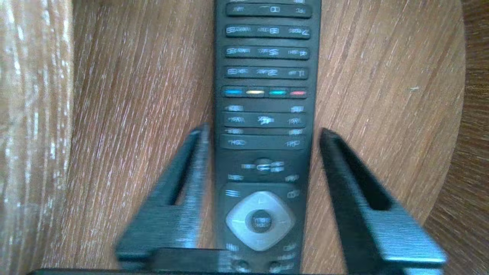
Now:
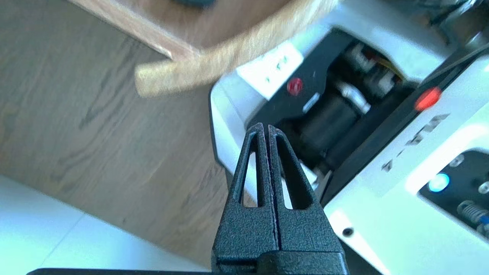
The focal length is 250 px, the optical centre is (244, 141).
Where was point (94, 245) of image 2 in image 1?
out of view
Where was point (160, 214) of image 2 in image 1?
out of view
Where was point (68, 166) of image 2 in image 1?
out of view
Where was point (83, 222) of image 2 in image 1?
out of view
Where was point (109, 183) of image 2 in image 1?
out of view
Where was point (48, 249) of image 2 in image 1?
out of view
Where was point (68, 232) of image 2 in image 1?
out of view
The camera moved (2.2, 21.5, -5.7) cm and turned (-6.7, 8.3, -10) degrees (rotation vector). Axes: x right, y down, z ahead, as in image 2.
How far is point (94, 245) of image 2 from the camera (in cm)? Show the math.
In image 1: out of view, so can't triangulate
Depth ≈ 81.0 cm
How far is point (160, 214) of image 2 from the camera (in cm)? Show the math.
In image 1: out of view, so can't triangulate
Depth ≈ 93.1 cm
